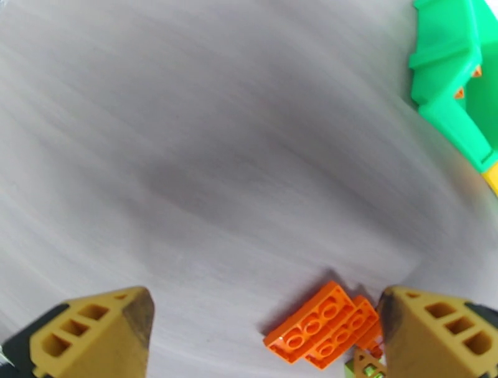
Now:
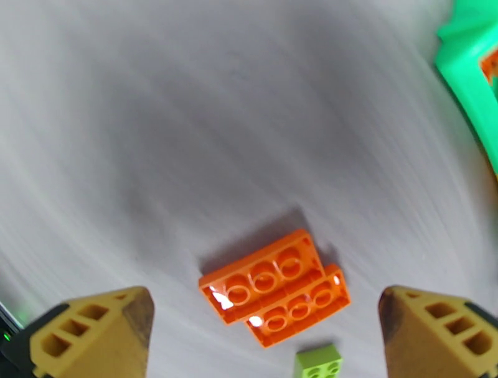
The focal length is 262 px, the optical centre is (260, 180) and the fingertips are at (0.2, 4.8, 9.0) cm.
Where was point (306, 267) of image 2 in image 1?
[341, 306]
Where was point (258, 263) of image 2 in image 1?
[306, 316]
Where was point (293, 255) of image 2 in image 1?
[330, 301]
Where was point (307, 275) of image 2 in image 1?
[342, 311]
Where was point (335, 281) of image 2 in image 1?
[364, 307]
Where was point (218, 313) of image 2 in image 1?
[283, 358]
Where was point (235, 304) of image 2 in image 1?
[294, 348]
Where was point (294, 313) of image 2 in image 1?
[338, 339]
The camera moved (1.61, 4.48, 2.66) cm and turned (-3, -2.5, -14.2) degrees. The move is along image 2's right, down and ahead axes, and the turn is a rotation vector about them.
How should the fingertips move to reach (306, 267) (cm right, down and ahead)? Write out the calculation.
Same point in image 1: (341, 306)
Lens distortion: too large to triangulate
Depth by eye: about 14.0 cm
Right of the camera: about 2.6 cm
Down from the camera: about 4.9 cm
From the fingertips = (right, down, depth) - fingertips = (2.6, 4.9, 14.0) - (0.2, 4.8, 9.0) = (2.4, 0.1, 5.0) cm
Would closing now pinch that exact spot? no
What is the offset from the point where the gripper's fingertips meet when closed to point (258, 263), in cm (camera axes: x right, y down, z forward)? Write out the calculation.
Same point in image 1: (306, 316)
Lens distortion: too large to triangulate
Depth by eye: about 13.4 cm
Right of the camera: about -0.1 cm
Down from the camera: about 4.4 cm
From the fingertips = (right, down, depth) - fingertips = (-0.1, 4.4, 13.4) - (0.2, 4.8, 9.0) = (-0.3, -0.4, 4.4) cm
Would closing now pinch that exact spot? no
